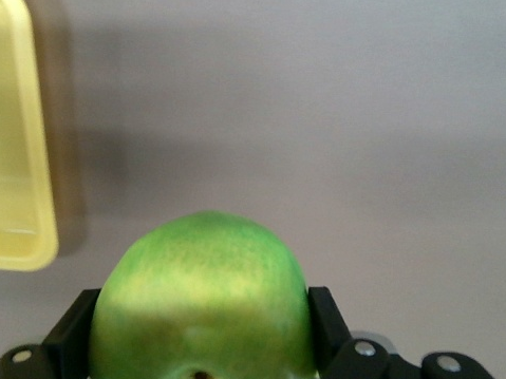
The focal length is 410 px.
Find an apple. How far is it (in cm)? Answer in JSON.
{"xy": [201, 313], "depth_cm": 12.3}
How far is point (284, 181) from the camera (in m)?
0.37
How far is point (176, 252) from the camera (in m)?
0.14
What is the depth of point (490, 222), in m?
0.38
